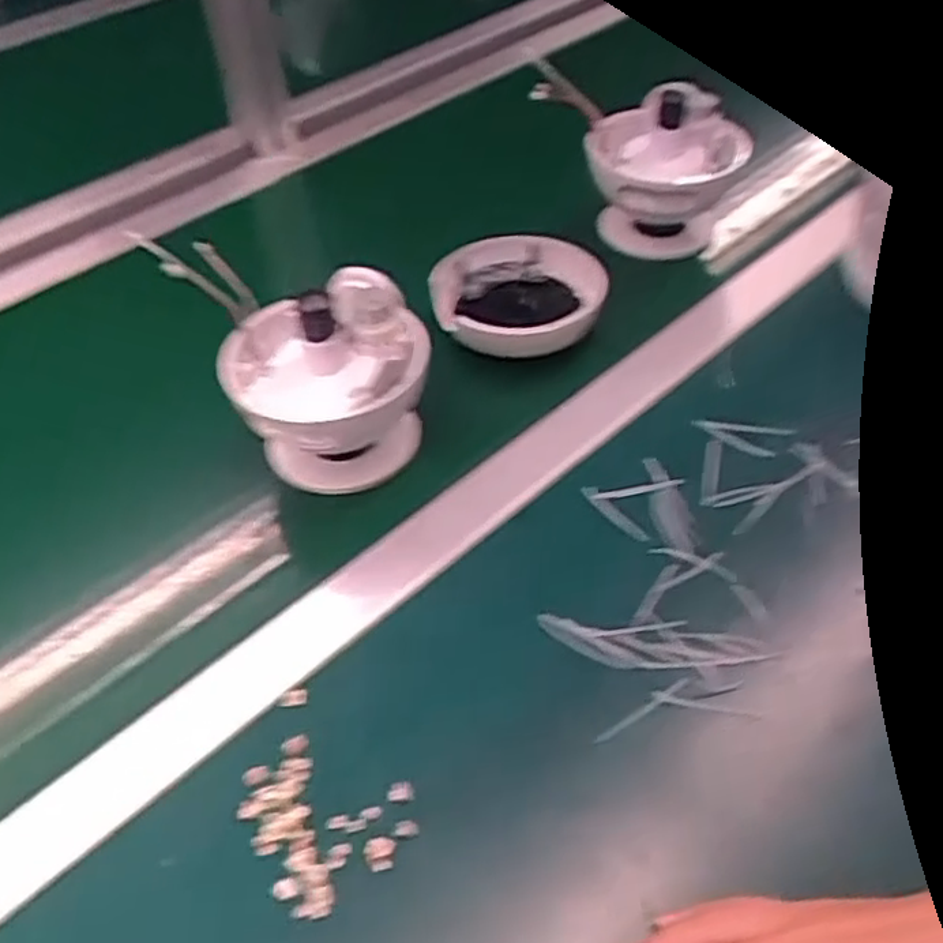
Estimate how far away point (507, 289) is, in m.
0.644
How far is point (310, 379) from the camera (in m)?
0.503
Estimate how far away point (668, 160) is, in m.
0.703
